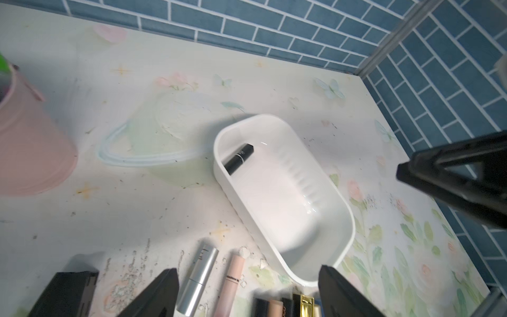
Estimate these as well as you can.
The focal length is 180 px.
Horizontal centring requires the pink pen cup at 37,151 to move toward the right.
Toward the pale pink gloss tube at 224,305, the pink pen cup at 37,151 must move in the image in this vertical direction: down.
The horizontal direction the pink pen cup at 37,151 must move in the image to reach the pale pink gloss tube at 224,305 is right.
